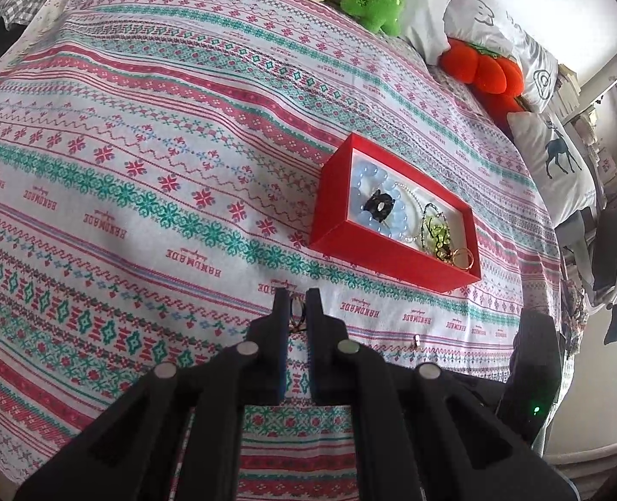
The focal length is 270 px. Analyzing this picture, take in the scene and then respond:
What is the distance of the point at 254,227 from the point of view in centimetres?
19.9

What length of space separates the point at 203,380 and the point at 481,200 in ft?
1.62

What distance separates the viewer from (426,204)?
0.25 m

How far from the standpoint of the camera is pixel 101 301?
12.8 centimetres

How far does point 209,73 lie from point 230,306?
0.23 metres

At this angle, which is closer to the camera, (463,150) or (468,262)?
(468,262)

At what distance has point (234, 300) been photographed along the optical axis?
0.566 ft

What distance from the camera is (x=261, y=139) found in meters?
0.22

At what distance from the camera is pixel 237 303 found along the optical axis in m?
0.17

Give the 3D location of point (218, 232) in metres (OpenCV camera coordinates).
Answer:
(-0.063, -0.012, 0.178)

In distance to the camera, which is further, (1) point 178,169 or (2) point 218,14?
(2) point 218,14

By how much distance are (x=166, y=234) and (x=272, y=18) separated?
349 millimetres

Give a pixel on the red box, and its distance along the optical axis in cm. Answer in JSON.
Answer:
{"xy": [393, 256], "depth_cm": 20.6}

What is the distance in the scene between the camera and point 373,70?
1.071 feet

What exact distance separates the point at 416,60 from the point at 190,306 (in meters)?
0.73

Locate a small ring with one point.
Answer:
[296, 309]

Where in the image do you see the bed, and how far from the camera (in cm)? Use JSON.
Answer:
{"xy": [135, 174], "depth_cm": 14.9}

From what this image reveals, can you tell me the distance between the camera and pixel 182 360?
145 mm

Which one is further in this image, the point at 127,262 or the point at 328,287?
the point at 328,287

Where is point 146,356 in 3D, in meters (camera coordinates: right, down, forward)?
(-0.100, 0.069, 0.134)
